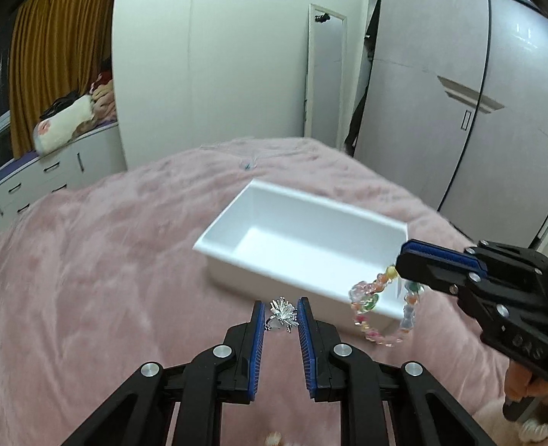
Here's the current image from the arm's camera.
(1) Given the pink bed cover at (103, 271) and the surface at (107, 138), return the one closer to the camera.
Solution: the pink bed cover at (103, 271)
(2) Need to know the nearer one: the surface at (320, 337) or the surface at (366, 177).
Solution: the surface at (320, 337)
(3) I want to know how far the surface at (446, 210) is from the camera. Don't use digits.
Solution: one thousand three hundred eighty-one millimetres
